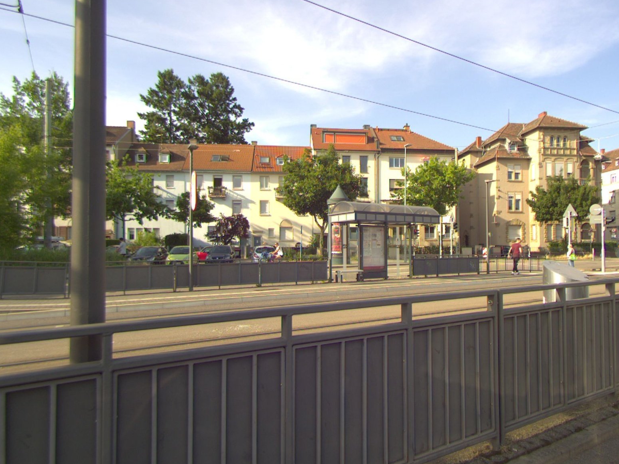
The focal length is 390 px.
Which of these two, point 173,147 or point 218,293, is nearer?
point 218,293

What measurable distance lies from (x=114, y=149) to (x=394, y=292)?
44.9 metres

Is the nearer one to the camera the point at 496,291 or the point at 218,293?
the point at 218,293

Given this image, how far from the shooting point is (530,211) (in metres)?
43.6

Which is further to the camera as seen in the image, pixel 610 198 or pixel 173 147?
pixel 610 198

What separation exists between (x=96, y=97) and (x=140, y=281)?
11.9m

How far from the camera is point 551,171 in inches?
1918

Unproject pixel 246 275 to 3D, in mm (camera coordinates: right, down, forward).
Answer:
(-2179, 1479, 13957)

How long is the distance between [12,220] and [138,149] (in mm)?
30530

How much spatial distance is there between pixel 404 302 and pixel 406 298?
1.10 metres

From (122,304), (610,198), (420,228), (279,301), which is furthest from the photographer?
(610,198)

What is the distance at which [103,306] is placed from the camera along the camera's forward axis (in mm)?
9303

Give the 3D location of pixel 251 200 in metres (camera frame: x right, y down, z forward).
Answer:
(-6.99, -3.65, 48.52)

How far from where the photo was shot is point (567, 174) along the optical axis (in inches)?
1596

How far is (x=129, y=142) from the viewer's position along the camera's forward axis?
51.6 metres

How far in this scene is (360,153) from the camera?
49515 mm

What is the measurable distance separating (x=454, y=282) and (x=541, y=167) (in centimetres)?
4273

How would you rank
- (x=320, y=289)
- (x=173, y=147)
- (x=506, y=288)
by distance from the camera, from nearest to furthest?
(x=320, y=289), (x=506, y=288), (x=173, y=147)

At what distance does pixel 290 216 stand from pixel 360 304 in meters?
39.0

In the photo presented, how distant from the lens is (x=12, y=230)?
20674 millimetres

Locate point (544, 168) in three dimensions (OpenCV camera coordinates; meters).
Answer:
(29.90, -7.78, 48.78)

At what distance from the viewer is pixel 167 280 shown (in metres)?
12.7

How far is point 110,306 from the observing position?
30.6 ft
